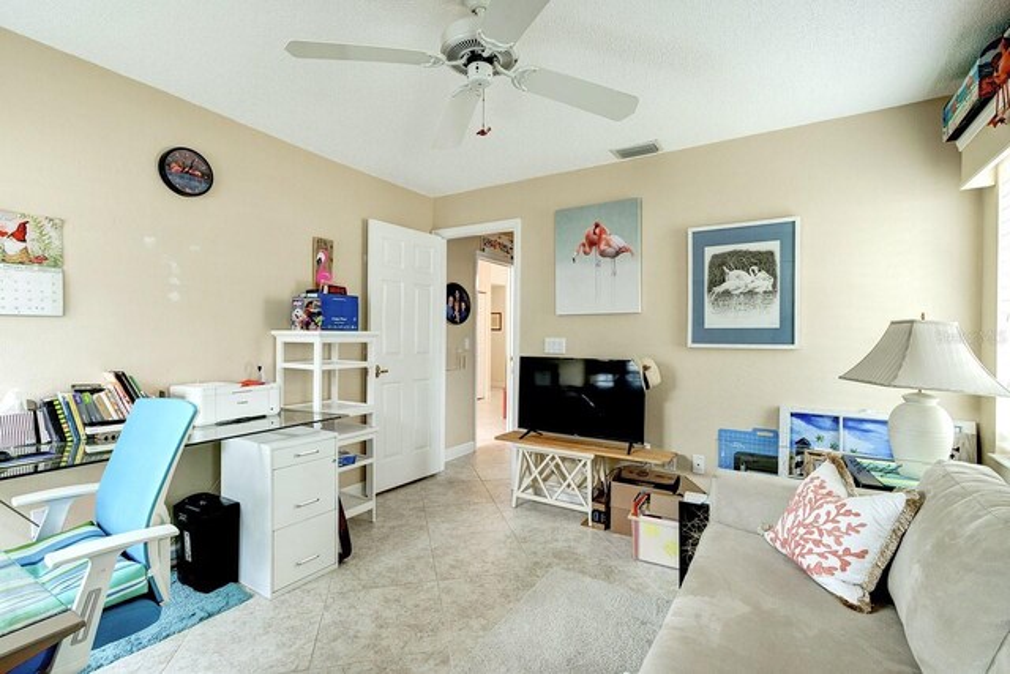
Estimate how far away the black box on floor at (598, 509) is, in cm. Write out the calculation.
Edge pixels: (601, 482), (600, 528)
Actual size ~ 30.4 cm
Size in the image = sqrt((601 - 600)**2 + (528 - 482)**2) = 46 px
Focal length ~ 470 px
Distance from the camera = focal length * actual size / size in the image = 470 * 30.4 / 46 = 310.6 cm
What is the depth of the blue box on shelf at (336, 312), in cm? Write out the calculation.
Edge pixels: (320, 312), (359, 312)
Actual size ~ 25.7 cm
Size in the image = 359 - 320 = 39 px
Distance from the camera = focal length * actual size / size in the image = 470 * 25.7 / 39 = 309.7 cm
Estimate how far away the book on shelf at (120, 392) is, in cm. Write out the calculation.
Edge pixels: (104, 372), (128, 415)
Actual size ~ 22.9 cm
Size in the image = sqrt((128 - 104)**2 + (415 - 372)**2) = 49 px
Distance from the camera = focal length * actual size / size in the image = 470 * 22.9 / 49 = 219.7 cm
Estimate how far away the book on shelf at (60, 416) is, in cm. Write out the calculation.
Edge pixels: (56, 395), (67, 442)
Actual size ~ 20.5 cm
Size in the image = sqrt((67 - 56)**2 + (442 - 395)**2) = 48 px
Distance from the camera = focal length * actual size / size in the image = 470 * 20.5 / 48 = 200.7 cm
